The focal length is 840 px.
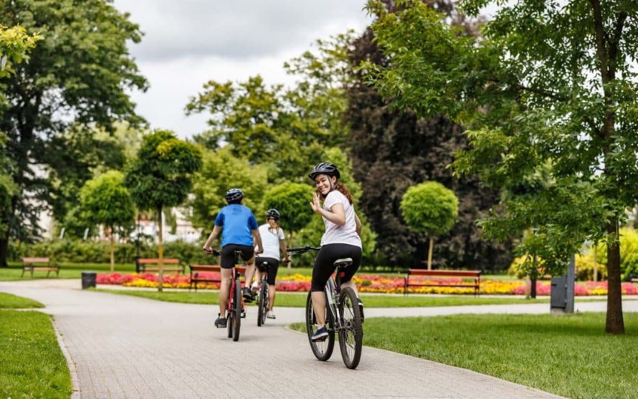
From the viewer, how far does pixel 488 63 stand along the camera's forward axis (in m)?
13.4

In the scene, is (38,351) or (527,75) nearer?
(38,351)

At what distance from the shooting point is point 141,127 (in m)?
42.9

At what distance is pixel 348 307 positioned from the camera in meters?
8.08

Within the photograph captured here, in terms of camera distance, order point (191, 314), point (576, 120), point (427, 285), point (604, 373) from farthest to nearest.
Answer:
point (427, 285)
point (191, 314)
point (576, 120)
point (604, 373)

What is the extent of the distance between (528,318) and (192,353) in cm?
848

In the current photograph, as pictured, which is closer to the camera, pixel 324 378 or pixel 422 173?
pixel 324 378

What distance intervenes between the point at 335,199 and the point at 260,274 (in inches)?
247

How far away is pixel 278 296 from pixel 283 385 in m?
15.5

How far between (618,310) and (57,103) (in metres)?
35.4

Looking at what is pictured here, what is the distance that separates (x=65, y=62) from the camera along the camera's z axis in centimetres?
3869

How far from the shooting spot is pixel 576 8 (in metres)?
13.1

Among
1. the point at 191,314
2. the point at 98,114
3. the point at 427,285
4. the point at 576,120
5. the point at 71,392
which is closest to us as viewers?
the point at 71,392

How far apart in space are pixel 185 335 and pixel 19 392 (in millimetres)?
5835

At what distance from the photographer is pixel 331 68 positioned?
53.2 m

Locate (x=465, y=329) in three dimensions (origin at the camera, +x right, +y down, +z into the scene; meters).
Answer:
(2.29, 2.04, 13.18)

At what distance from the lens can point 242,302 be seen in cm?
1116

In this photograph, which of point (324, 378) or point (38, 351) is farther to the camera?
point (38, 351)

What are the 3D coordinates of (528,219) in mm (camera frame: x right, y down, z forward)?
(3153, 305, 12688)

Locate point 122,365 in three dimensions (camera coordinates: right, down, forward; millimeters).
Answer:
(-1963, 1658, 8398)

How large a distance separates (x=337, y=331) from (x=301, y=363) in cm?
57

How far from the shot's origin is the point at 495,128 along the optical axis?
42.3 feet

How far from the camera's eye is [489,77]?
1346 cm
